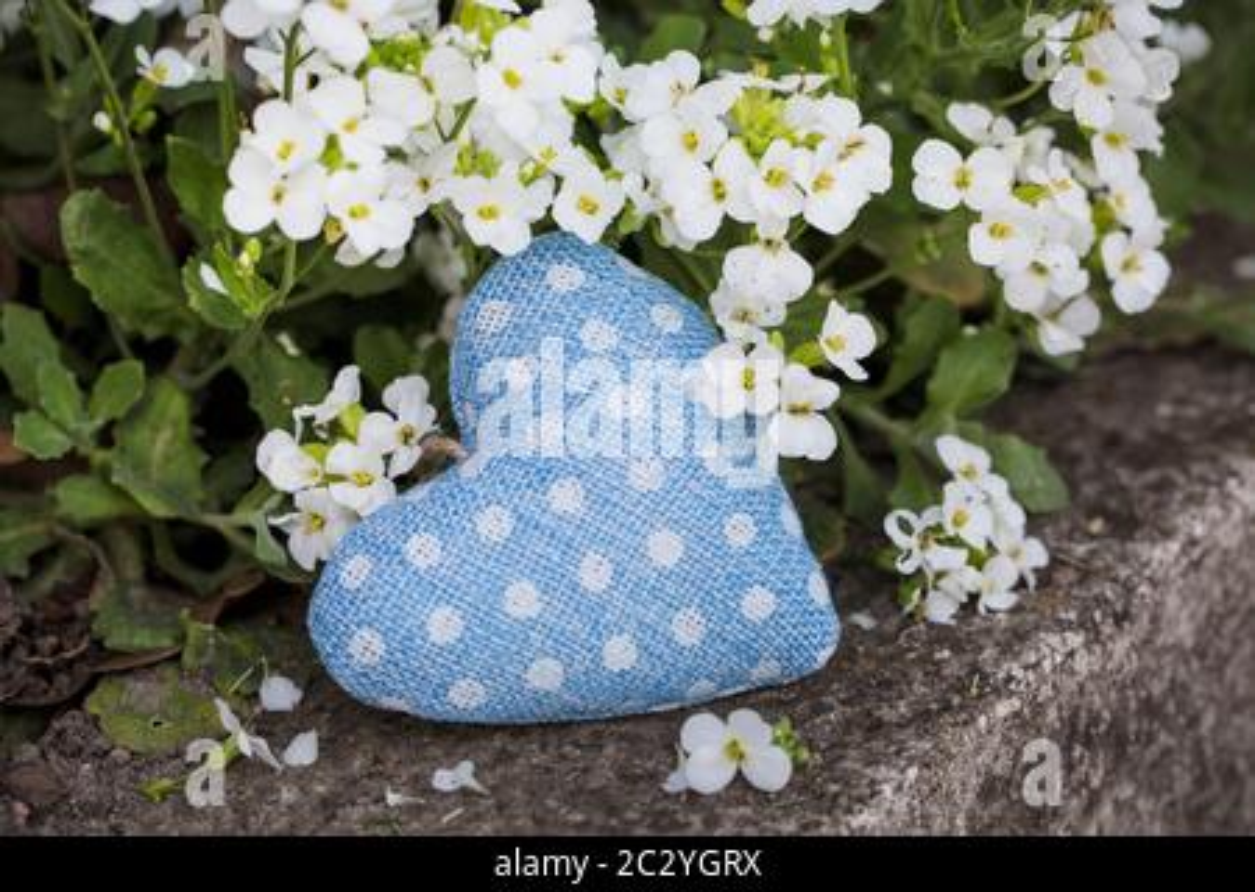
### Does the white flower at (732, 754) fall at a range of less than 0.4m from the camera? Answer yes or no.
No.

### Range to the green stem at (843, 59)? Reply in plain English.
The green stem at (843, 59) has a depth from the camera of 0.518m.

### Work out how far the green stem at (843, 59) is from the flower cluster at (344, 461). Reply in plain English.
Taking depth into account, the green stem at (843, 59) and the flower cluster at (344, 461) are 0.104m apart.

